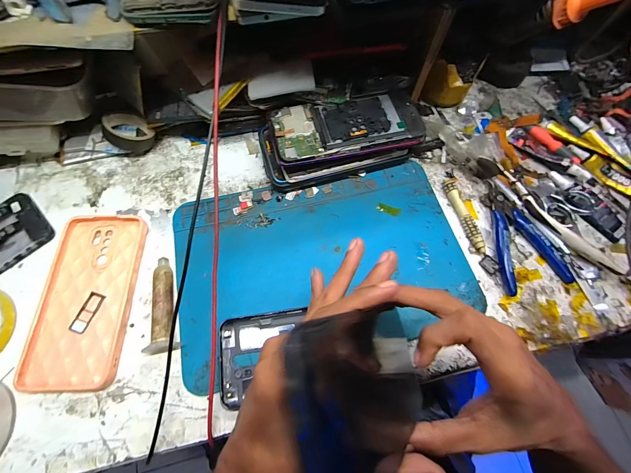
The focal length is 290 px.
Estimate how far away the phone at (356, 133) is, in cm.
31.7
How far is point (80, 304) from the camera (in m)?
0.283
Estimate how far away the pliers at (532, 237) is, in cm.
32.0
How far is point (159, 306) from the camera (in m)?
0.270
